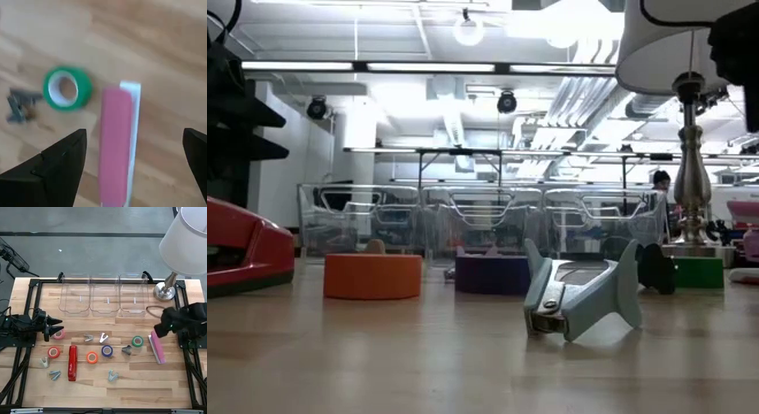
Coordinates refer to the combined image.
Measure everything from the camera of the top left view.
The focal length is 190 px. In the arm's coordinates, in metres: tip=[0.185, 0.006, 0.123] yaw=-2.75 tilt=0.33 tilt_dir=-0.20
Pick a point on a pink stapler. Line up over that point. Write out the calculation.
Pink stapler: at (117, 143)
Going straight down, the gripper lands at: (158, 99)
Offset right in the image ≈ -0.034 m
Offset up in the image ≈ -0.035 m
Image right, in the arm's axes = (cos(yaw), sin(yaw)) = (cos(-2.75), sin(-2.75)) = (-0.924, -0.382)
Image up, in the arm's axes = (-sin(yaw), cos(yaw)) = (0.382, -0.924)
Move = offset right * image right + offset up * image up = -0.034 * (-0.924, -0.382) + (-0.035) * (0.382, -0.924) = (0.018, 0.045) m
New position = tip + move = (0.185, 0.006) + (0.018, 0.045) = (0.203, 0.051) m
Length of the move = sqrt(0.018^2 + 0.045^2) = 0.048 m
Already lined up (within 0.02 m)? 0.048 >= 0.02, so no
